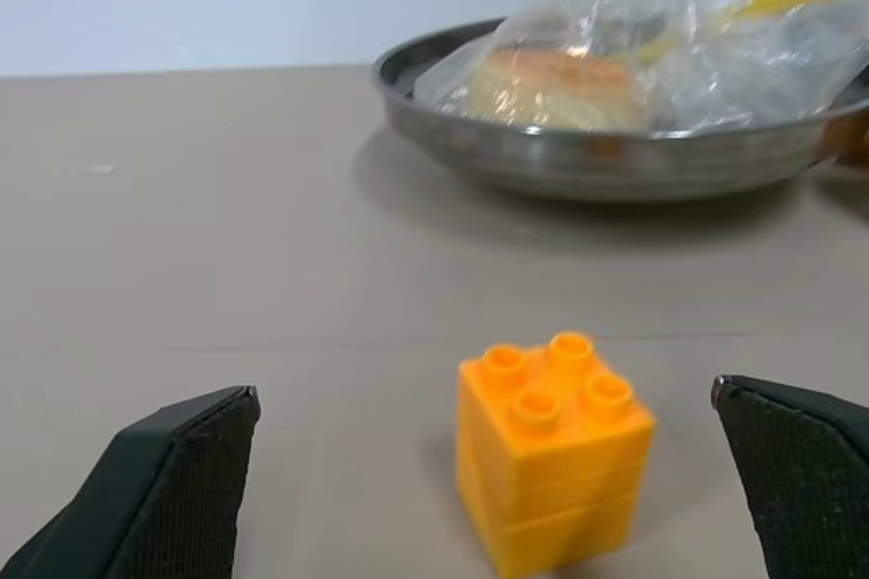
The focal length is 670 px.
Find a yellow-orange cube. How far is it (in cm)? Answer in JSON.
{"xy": [551, 453], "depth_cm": 12.3}
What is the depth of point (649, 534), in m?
0.150
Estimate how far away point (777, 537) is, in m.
0.086
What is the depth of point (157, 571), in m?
0.067
